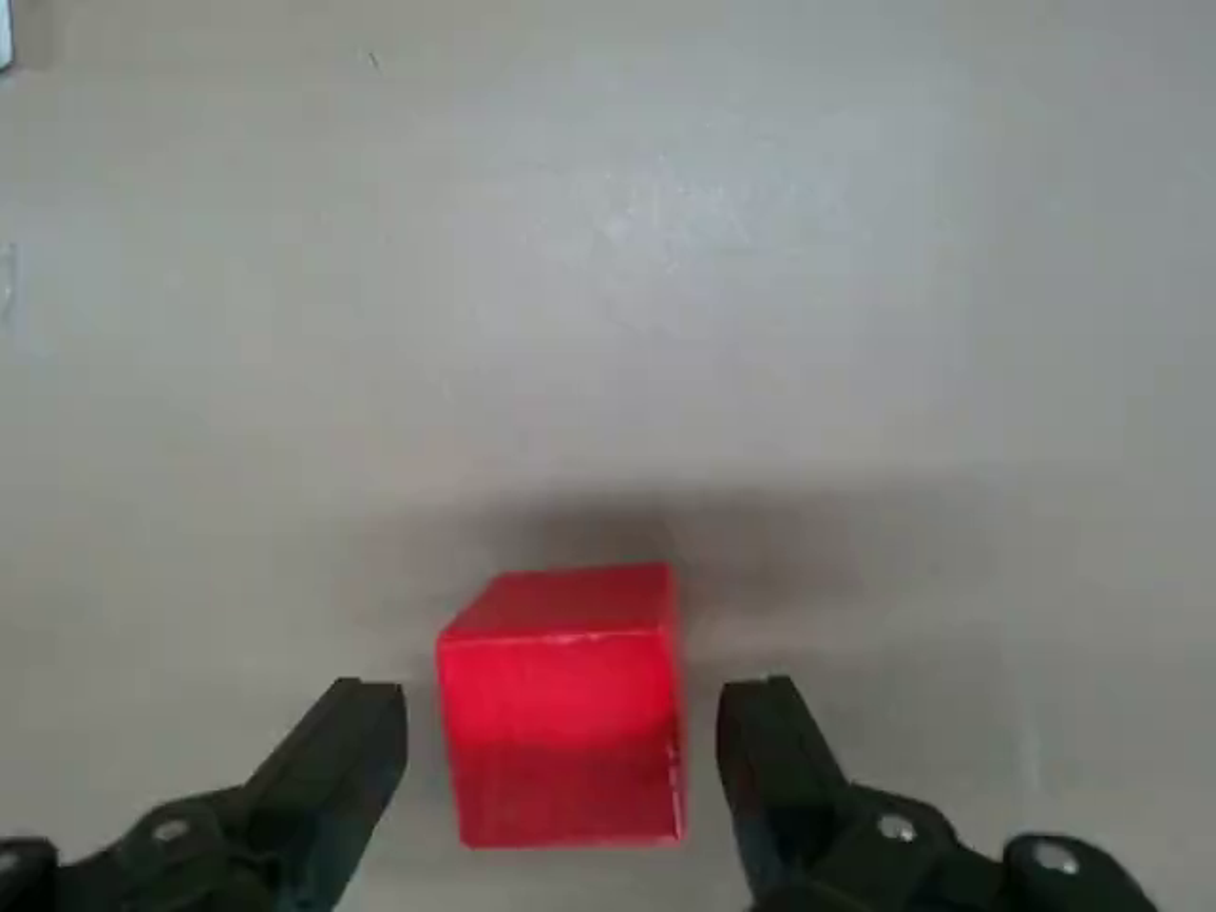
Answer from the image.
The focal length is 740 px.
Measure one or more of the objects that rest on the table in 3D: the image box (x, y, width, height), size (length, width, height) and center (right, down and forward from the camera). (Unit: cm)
1. red cube: [437, 564, 247, 283]; [4.5, 4.3, 5.9]; [-0.6, 5.1, 16.8] cm

